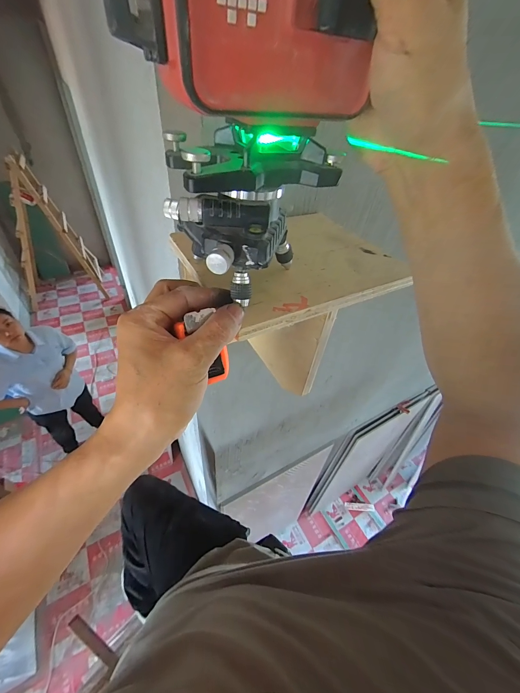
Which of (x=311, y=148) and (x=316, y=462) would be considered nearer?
(x=311, y=148)

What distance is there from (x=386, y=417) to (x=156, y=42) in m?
1.640

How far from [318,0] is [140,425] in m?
0.245

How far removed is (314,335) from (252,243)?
0.485ft

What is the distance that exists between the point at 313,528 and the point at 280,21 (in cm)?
249.9

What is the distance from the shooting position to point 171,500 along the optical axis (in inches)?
25.82

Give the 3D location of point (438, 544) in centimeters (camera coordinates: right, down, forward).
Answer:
(12.7, 14.1, 19.8)

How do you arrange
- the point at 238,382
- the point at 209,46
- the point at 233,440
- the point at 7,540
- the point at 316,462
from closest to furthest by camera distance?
1. the point at 209,46
2. the point at 7,540
3. the point at 238,382
4. the point at 233,440
5. the point at 316,462

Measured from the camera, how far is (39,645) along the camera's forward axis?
1.482 meters

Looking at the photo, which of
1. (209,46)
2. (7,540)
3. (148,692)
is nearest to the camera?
(209,46)

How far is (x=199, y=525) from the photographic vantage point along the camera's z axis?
64.0 centimetres

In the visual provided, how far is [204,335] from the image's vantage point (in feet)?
0.632

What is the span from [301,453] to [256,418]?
0.522 m

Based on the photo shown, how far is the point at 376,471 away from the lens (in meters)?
2.178

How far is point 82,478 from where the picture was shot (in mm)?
181

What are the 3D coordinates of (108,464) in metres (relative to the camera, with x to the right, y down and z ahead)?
(-0.099, 0.077, 0.181)

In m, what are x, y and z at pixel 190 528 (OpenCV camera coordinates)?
(-0.160, 0.415, 0.634)

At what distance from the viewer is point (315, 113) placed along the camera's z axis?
0.534ft

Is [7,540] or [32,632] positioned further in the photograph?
[32,632]

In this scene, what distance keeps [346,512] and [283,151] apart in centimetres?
255.5

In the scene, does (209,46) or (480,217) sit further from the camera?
(480,217)

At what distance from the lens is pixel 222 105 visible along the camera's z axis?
0.143 meters

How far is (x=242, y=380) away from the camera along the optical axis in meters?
0.619
